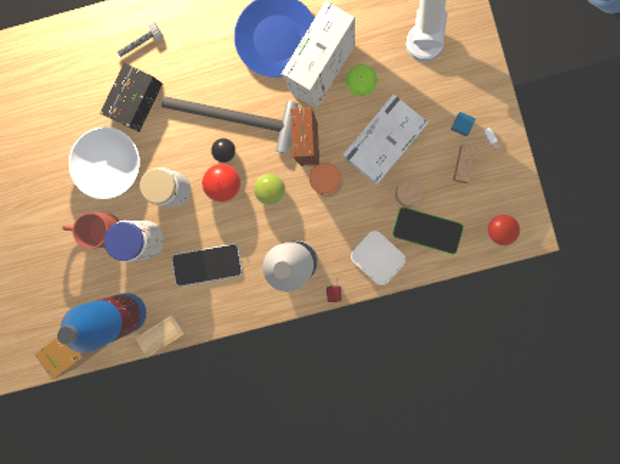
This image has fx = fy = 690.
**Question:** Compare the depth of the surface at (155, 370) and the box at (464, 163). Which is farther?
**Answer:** surface at (155, 370)

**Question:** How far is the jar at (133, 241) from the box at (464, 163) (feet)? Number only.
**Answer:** 2.3

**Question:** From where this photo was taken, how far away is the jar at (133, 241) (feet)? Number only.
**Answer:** 4.5

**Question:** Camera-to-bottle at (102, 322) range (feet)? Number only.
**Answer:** 4.2

